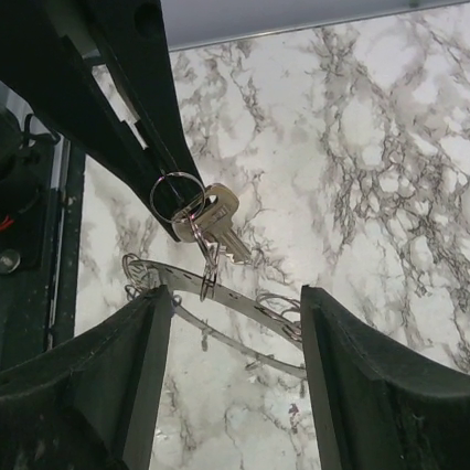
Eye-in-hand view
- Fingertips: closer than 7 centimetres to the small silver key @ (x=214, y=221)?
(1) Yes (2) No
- 1
